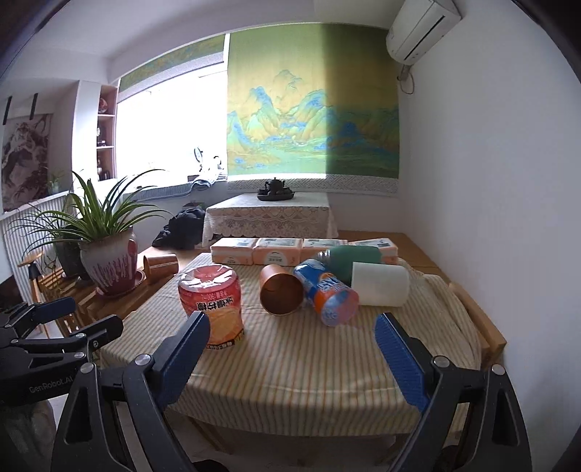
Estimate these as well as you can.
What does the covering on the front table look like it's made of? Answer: Fabric
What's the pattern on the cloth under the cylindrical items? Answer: It has thin stripes.
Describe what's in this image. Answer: A gripper faces a cloth-covered table holding several cylindrical items and a row of small boxes, in a bright room with a potted plant, a large window and a wall-mounted air conditioner.
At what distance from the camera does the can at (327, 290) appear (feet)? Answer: The can at (327, 290) lies at roughly 1.0 feet from the camera.
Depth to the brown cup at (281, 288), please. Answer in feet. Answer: The camera sees the brown cup at (281, 288) at a depth of 1.2 feet.
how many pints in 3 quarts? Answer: 6 pints
